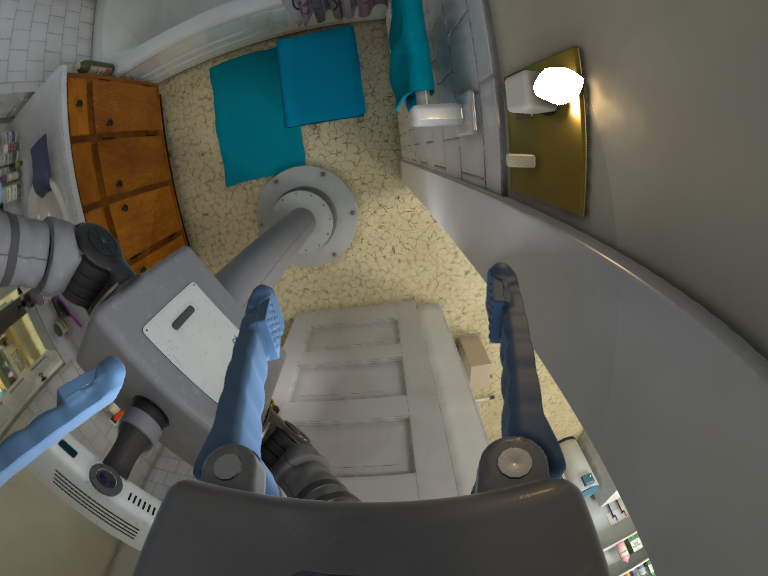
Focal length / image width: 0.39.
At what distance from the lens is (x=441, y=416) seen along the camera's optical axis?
1015mm

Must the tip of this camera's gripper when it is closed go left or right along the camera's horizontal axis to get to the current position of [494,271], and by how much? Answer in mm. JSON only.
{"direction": "right", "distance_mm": 62}

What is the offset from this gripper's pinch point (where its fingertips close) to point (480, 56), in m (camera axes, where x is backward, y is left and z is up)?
(-0.069, -0.107, 0.258)

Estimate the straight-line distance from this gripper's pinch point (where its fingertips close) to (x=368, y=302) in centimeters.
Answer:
156.3

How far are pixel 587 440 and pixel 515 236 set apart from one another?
137.48 inches

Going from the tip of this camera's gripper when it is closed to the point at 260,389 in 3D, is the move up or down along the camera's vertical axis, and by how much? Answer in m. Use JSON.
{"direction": "down", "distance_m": 0.039}

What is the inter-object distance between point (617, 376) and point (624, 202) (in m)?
0.095

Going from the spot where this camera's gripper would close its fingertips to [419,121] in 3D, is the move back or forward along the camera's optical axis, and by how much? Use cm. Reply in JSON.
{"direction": "forward", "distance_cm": 14.9}

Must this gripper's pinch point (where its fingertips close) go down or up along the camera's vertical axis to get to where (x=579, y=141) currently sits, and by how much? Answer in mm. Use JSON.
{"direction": "up", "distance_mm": 98}

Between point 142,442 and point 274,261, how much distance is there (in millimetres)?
620

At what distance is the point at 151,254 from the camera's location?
110.6cm

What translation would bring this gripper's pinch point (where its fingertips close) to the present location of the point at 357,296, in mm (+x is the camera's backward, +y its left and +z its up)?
(-1539, 151, -44)

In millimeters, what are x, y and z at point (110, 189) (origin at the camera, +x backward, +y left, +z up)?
(-819, 1131, 407)

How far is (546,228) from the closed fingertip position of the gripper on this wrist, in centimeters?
12.9

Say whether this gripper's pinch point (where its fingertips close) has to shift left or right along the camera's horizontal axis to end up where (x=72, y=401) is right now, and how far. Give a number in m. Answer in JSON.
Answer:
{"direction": "left", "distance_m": 0.133}

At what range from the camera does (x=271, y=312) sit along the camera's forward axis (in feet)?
0.510

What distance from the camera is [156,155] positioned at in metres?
1.101

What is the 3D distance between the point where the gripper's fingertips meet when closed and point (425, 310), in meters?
1.539

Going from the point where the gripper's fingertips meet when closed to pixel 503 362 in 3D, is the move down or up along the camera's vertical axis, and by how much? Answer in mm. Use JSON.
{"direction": "down", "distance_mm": 27}

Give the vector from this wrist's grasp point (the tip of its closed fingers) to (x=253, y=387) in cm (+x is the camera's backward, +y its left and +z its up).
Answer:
(6.8, 5.1, -3.5)
